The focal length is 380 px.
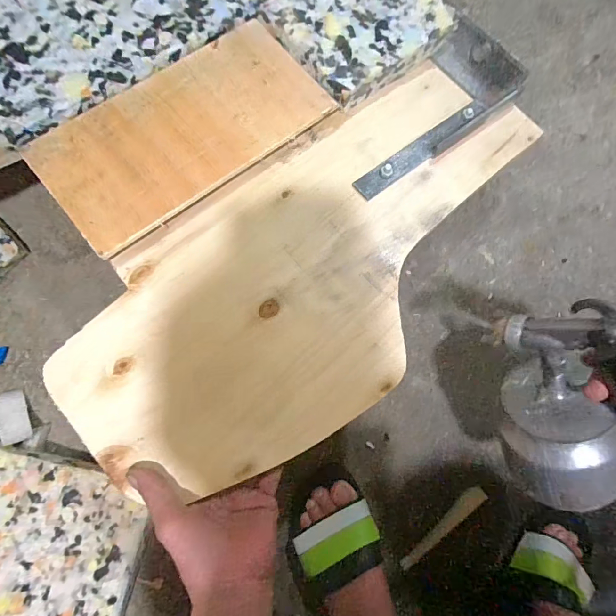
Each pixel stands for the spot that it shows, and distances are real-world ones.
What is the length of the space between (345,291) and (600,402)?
22.4 cm

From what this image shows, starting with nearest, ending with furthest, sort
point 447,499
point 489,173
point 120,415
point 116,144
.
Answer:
1. point 120,415
2. point 116,144
3. point 489,173
4. point 447,499

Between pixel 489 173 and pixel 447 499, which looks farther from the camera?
pixel 447 499

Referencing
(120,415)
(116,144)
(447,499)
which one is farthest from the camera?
(447,499)

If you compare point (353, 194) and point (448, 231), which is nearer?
point (353, 194)

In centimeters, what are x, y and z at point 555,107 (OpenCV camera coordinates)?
(35.7, -29.0, 54.6)

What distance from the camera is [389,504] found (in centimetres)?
51.3

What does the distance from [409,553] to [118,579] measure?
0.364m

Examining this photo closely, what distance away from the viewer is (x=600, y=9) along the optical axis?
0.557 m

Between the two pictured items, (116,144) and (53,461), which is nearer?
(116,144)

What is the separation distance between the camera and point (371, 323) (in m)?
0.372

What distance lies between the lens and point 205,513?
305 mm

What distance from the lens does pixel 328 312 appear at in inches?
14.66

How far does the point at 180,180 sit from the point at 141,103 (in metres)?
0.102

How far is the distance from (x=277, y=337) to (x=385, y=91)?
0.329 metres

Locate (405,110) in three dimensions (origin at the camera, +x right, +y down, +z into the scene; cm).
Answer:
(11.6, -23.5, 45.1)

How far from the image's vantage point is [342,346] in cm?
36.6

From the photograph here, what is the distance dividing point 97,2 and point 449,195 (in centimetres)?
44.3

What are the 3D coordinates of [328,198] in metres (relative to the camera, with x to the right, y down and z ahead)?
(0.022, -0.117, 0.406)

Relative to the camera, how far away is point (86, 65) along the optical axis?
389mm

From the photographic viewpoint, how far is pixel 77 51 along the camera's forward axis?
0.394m

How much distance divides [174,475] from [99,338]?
0.460 ft

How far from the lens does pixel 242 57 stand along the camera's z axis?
1.375 ft
